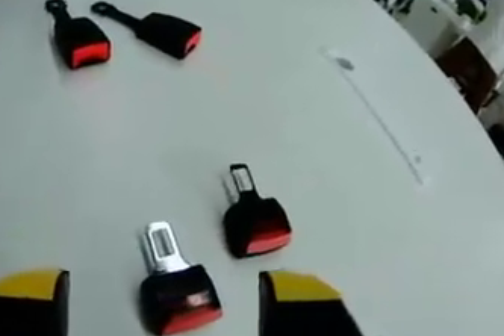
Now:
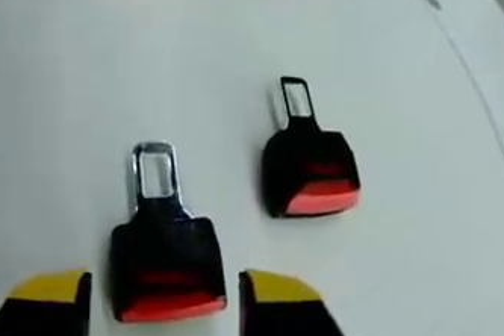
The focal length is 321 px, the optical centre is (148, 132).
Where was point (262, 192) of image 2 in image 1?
[227, 243]
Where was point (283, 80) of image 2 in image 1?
[232, 167]
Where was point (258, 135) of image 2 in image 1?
[218, 207]
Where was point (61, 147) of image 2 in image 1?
[88, 233]
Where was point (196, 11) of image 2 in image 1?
[162, 118]
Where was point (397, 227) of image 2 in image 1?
[326, 251]
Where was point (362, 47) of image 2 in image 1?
[286, 125]
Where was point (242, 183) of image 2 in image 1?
[213, 240]
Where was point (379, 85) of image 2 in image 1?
[301, 152]
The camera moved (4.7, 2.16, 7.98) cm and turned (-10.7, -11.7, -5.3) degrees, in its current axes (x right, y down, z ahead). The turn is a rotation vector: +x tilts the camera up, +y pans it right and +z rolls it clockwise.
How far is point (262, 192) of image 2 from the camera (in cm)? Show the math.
Same point in image 1: (227, 243)
Lens distortion: too large to triangulate
Estimated depth ~ 16.8 cm
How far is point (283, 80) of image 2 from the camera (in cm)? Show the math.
Same point in image 1: (232, 167)
Lens distortion: too large to triangulate
Estimated depth ~ 18.6 cm
